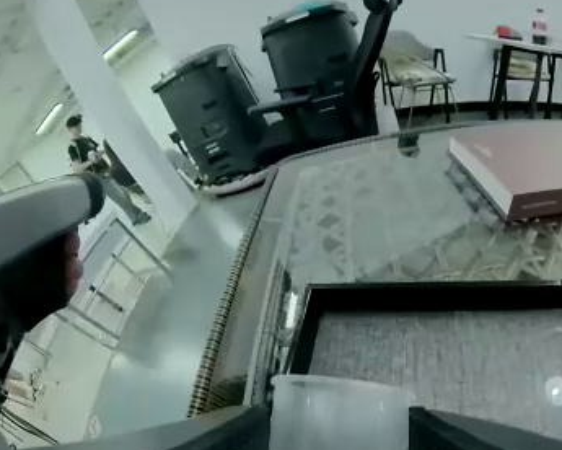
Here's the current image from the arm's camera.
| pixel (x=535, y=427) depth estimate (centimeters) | 5.4 |
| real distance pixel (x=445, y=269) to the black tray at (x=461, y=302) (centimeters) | 5.4 |
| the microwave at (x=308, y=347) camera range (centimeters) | can't see any microwave |
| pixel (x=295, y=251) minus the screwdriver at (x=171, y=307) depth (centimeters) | not found |
